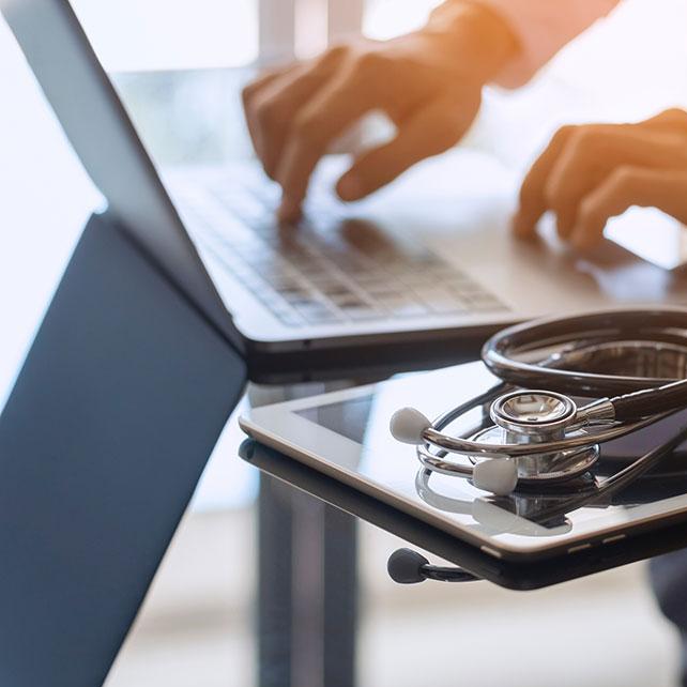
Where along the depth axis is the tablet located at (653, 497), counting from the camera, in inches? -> 25.0 in.
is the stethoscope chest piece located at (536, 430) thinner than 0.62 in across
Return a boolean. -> False
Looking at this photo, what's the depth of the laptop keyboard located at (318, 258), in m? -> 0.945 m.
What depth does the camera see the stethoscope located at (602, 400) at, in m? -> 0.655 m.
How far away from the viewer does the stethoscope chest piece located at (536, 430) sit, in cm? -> 63.2 cm.
